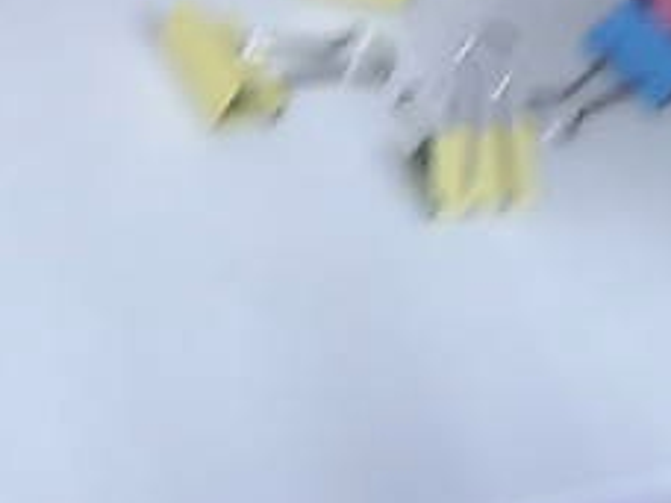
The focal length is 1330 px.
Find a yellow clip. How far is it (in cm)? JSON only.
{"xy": [225, 86], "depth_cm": 26.3}
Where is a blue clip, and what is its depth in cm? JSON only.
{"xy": [631, 42], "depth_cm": 32.2}
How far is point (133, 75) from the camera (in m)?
0.265
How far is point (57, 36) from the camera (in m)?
0.263
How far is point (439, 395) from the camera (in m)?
0.248
